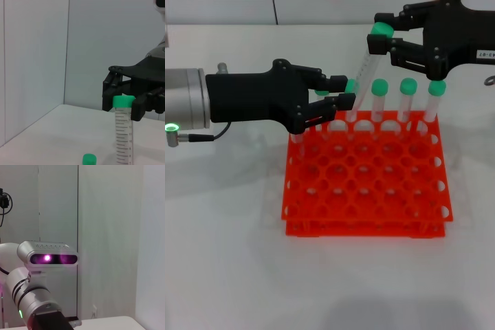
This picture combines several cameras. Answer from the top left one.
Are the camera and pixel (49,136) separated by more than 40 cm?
yes
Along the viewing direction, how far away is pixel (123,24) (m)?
about 0.760 m
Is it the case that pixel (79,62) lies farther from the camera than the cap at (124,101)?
yes
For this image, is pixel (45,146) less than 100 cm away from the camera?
yes
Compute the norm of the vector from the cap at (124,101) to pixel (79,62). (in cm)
about 60.0 cm
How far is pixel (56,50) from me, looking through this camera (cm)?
about 74.2 cm
